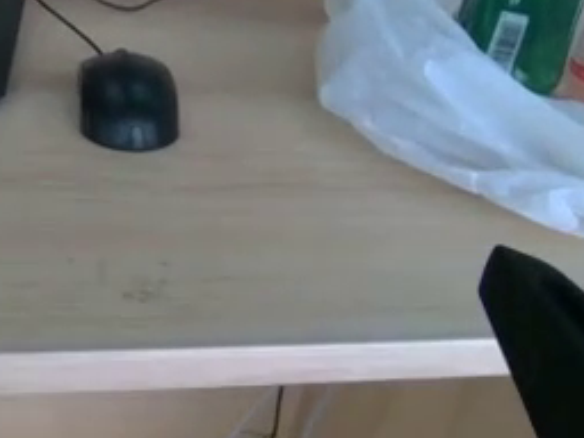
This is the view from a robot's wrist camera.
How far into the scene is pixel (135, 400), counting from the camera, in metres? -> 0.879 m
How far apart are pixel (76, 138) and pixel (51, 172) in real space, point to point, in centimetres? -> 4.0 cm
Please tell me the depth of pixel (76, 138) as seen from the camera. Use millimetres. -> 369 mm
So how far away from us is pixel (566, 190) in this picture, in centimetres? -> 35.4 cm
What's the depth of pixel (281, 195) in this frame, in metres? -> 0.353 m
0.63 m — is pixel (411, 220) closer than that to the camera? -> Yes
